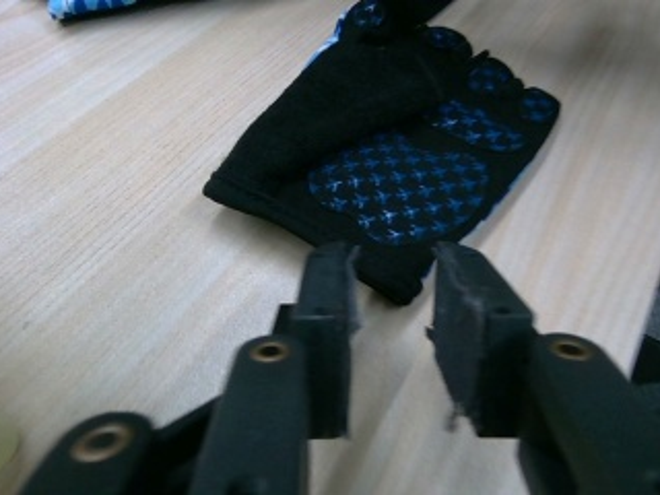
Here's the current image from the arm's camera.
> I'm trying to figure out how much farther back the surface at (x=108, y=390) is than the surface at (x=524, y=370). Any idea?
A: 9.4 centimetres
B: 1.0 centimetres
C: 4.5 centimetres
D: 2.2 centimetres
C: 4.5 centimetres
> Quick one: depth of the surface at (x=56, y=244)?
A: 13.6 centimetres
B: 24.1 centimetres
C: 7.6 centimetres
A: 13.6 centimetres
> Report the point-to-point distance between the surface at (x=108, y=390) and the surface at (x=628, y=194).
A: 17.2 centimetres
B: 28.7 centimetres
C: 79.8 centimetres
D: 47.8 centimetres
A: 17.2 centimetres
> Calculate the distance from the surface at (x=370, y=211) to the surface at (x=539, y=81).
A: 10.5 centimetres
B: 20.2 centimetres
A: 10.5 centimetres
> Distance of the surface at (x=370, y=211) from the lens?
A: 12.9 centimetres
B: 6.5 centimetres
A: 12.9 centimetres
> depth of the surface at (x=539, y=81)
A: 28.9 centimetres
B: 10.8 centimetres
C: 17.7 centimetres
C: 17.7 centimetres
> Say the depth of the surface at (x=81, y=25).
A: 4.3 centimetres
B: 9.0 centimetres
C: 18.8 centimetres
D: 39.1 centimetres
C: 18.8 centimetres
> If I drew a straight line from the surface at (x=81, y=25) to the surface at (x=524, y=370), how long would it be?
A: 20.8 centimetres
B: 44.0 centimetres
A: 20.8 centimetres
